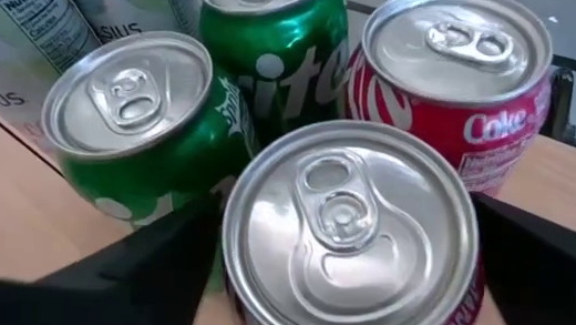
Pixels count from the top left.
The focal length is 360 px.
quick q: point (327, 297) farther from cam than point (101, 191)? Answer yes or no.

no

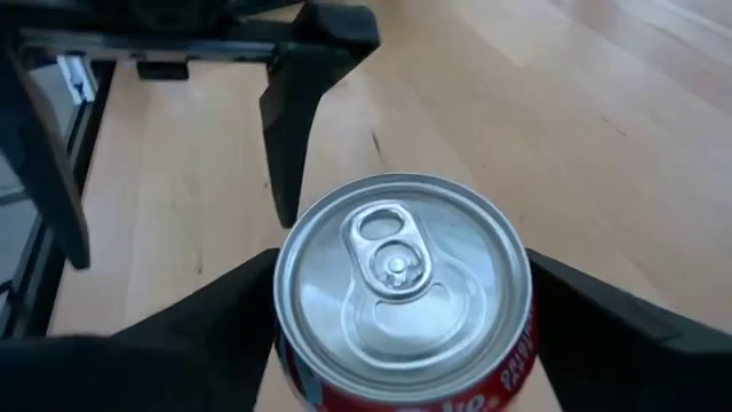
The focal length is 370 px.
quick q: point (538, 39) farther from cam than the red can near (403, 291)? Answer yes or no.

yes

